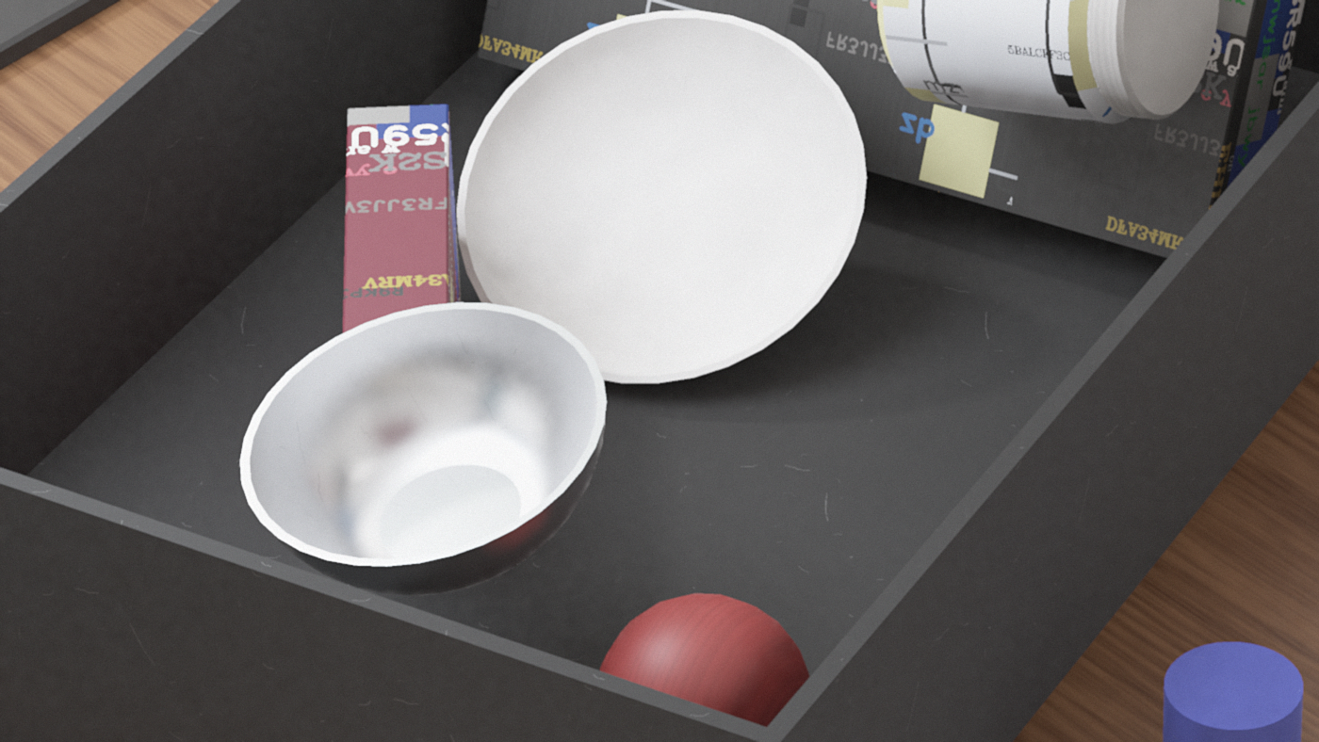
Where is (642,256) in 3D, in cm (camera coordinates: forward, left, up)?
(225.4, 0.7, 4.4)

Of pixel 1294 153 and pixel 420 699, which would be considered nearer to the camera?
pixel 420 699

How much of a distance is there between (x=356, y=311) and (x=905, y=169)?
277 mm

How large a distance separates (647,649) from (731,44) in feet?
1.196

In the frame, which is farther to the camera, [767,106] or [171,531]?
[767,106]

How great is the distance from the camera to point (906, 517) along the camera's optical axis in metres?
2.144

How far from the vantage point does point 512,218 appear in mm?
2260

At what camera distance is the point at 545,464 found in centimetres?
204.7

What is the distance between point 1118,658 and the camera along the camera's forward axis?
2082 millimetres

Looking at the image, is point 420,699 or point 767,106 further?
point 767,106

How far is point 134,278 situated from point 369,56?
0.167 metres

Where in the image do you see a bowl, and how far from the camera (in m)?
(427,447), 2.069 m

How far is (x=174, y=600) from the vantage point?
6.467 ft

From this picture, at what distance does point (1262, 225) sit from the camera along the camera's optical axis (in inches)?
83.58

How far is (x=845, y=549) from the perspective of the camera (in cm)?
213.0

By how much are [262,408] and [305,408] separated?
0.020m

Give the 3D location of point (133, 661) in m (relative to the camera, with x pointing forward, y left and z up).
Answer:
(2.000, 0.179, -0.099)

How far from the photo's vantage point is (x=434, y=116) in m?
2.199
